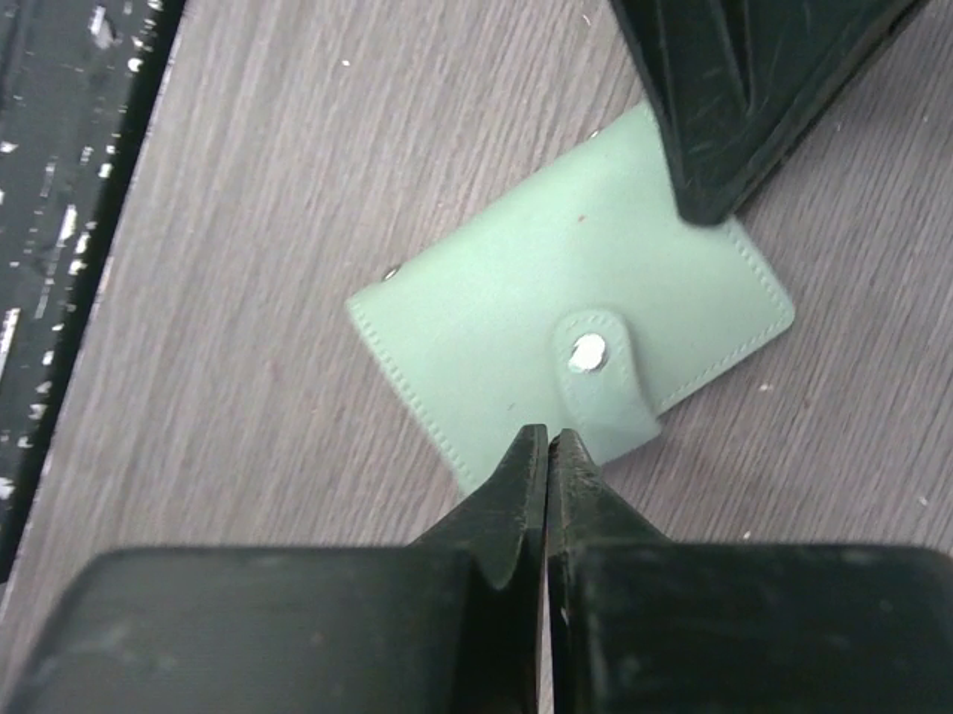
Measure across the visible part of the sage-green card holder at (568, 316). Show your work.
True size: about 8.5 cm
Opposite edges: (496, 201), (654, 436)
Size in the image = sqrt((654 - 496)^2 + (436 - 201)^2) = 283 px
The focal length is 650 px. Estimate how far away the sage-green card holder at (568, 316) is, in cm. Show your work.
Distance from the camera = focal length * true size / size in the image = 650 * 8.5 / 283 = 19.5 cm
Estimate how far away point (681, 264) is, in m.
0.189
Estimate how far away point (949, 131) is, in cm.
17.8
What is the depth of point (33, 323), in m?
0.219
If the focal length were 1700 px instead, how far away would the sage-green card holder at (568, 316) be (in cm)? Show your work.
Distance from the camera = focal length * true size / size in the image = 1700 * 8.5 / 283 = 51.1 cm
